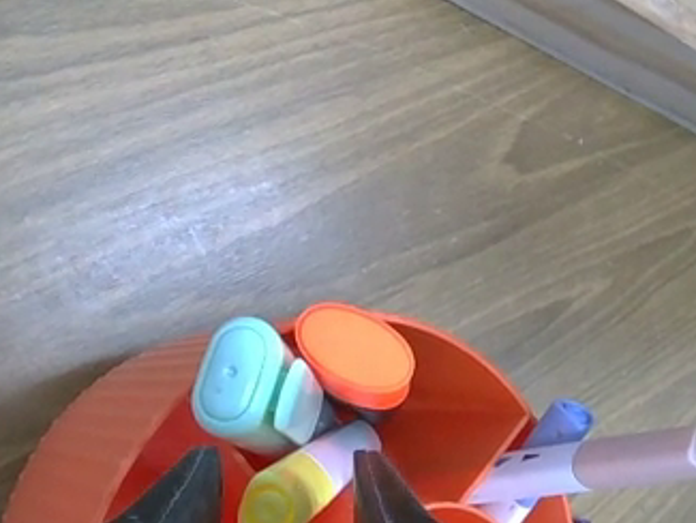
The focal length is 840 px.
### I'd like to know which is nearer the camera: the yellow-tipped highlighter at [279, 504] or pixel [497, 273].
The yellow-tipped highlighter at [279, 504].

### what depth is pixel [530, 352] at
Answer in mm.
372 millimetres.

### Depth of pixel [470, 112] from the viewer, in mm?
366 millimetres.

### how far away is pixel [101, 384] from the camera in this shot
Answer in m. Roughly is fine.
0.22 metres.

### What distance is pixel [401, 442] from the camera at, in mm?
249 millimetres.

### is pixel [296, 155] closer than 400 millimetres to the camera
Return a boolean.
True

